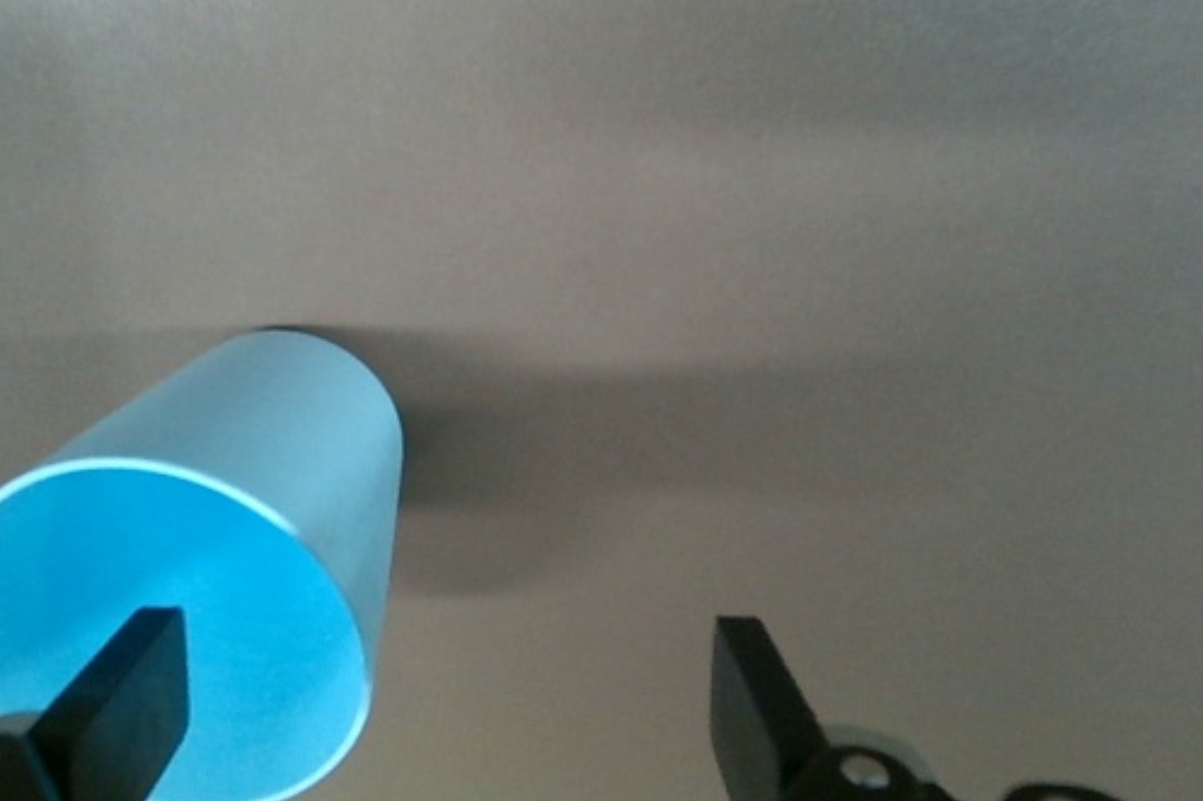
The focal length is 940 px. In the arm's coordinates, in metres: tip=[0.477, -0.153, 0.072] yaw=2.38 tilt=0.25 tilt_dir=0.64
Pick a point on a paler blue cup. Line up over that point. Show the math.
Paler blue cup: pixel (267, 572)
Where the gripper would land: (480, 454)
Error right in the image ≈ -0.052 m
Error up in the image ≈ -0.022 m
Image right, in the arm's axes = (cos(yaw), sin(yaw)) = (cos(2.38), sin(2.38)) = (-0.724, 0.690)
Image up, in the arm's axes = (-sin(yaw), cos(yaw)) = (-0.690, -0.724)
Move = error right × image right + error up × image up = -0.052 × (-0.724, 0.690) + (-0.022) × (-0.690, -0.724) = (0.053, -0.020) m
Target = tip + move = (0.477, -0.153) + (0.053, -0.020) = (0.530, -0.173) m
Length of the move = √(0.053² + (-0.020)²) = 0.057 m
Already lined up (within 0.02 m)? 0.057 ≥ 0.02, so no
